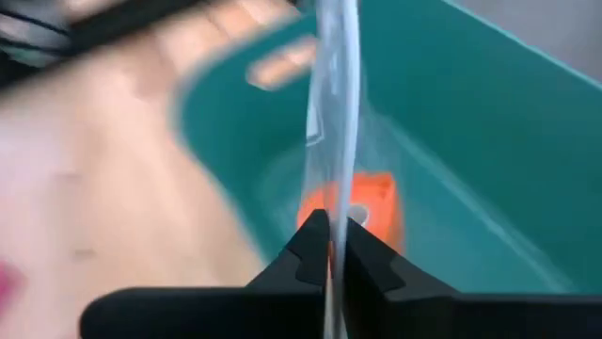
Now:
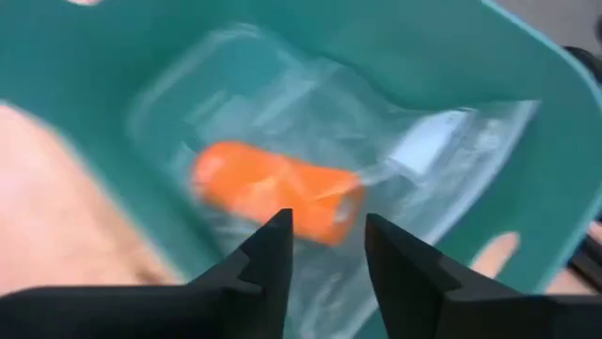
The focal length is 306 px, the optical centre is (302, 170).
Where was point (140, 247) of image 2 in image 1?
hidden
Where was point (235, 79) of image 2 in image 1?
[361, 163]
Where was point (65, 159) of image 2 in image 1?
[196, 209]
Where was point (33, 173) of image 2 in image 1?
[167, 216]
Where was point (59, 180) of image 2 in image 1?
[187, 227]
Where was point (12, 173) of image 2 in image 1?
[151, 213]
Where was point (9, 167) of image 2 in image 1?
[150, 206]
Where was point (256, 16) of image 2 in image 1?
[388, 110]
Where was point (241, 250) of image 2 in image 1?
on the gripper
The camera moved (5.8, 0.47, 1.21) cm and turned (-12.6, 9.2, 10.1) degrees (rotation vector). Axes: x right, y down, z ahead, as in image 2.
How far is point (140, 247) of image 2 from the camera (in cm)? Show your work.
In image 1: hidden, so can't triangulate
Estimated depth ≈ 22.6 cm
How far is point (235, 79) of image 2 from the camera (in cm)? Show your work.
In image 1: (361, 163)
Lens distortion: small
With the camera's turn undone = (361, 163) rotated by (12.6, -9.2, -10.1) degrees = (304, 89)
Shift in x = 304 - 235 = 69 px
Pixels from centre = 304 - 302 = 2 px
Depth = (focal length × move right - pixels from centre × move ahead) / shift = (306 × 5.8 - 2 × 1.21) / 69 = (1774.8 - 2.42) / 69 = 1772.38 / 69 = 25.7 cm
